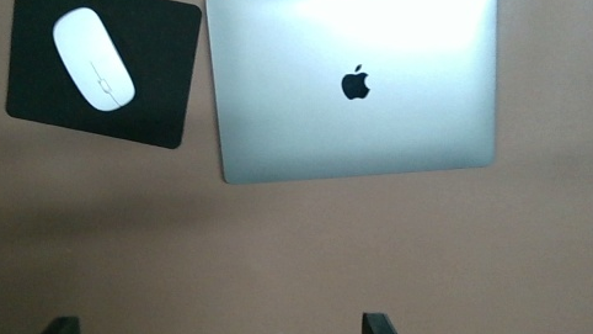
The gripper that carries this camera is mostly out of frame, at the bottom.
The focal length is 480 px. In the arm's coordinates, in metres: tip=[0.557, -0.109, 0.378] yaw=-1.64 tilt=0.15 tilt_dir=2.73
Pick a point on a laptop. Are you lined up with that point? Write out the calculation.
Laptop: at (346, 78)
Spot straight below the gripper: (261, 121)
Gap right in the picture ≈ 0.092 m
Gap up in the picture ≈ 0.046 m
Picture right, in the arm's axes = (cos(yaw), sin(yaw)) = (cos(-1.64), sin(-1.64)) = (-0.069, -0.998)
Picture up, in the arm's axes = (-sin(yaw), cos(yaw)) = (0.998, -0.069)
Move = gap right × picture right + gap up × picture up = 0.092 × (-0.069, -0.998) + 0.046 × (0.998, -0.069) = (0.040, -0.095) m
New position = tip + move = (0.557, -0.109) + (0.040, -0.095) = (0.597, -0.204) m
Length of the move = √(0.040² + (-0.095)²) = 0.103 m
Lined up (within 0.02 m)? 0.103 ≥ 0.02, so no
